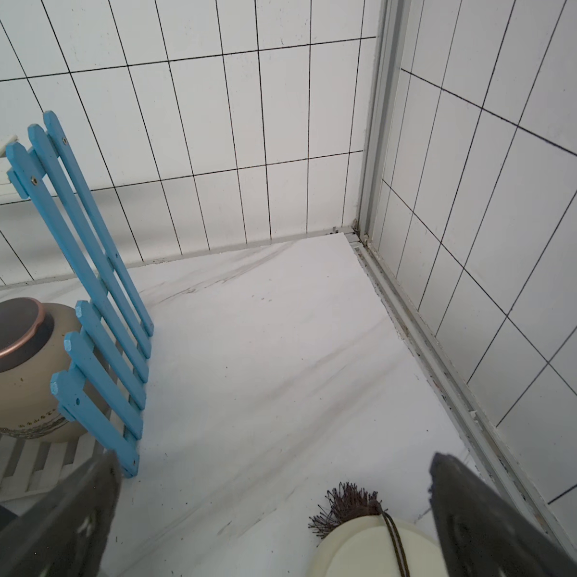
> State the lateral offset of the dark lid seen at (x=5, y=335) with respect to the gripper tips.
24.0 cm left
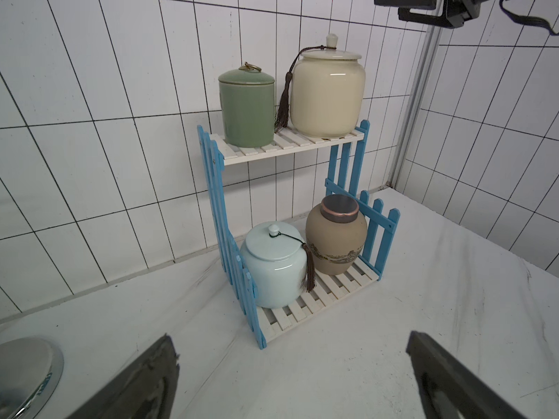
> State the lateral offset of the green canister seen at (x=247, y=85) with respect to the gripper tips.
4.8 cm left
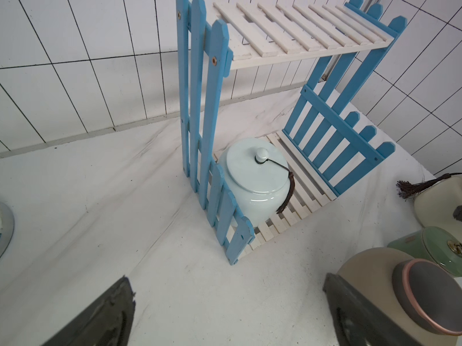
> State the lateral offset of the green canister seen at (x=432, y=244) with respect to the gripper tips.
35.9 cm right
